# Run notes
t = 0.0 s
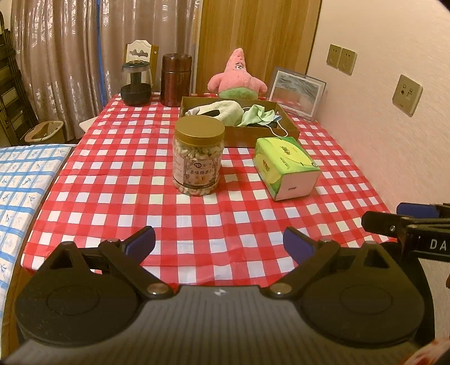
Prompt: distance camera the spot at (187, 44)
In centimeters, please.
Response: 138.9 centimeters

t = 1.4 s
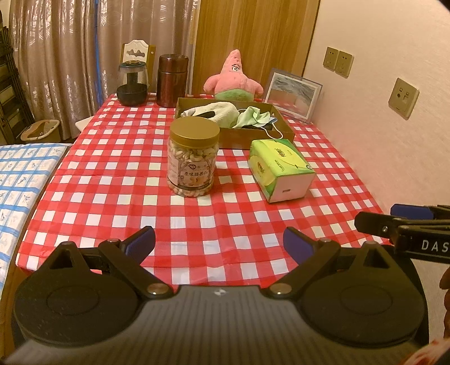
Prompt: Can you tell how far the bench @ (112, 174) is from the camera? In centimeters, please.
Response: 43.6 centimeters

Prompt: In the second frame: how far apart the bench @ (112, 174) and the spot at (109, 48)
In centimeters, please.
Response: 148.1 centimeters

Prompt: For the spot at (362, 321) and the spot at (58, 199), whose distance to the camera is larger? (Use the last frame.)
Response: the spot at (58, 199)

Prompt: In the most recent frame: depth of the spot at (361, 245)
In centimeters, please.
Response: 35.9 centimeters

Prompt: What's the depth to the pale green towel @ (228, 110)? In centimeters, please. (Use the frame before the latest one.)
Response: 55.2 centimeters

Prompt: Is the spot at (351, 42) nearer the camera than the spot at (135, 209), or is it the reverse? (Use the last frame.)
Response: the spot at (135, 209)

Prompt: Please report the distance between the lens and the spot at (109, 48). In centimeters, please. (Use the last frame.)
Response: 127.5 centimeters

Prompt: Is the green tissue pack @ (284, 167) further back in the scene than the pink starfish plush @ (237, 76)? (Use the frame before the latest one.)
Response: no

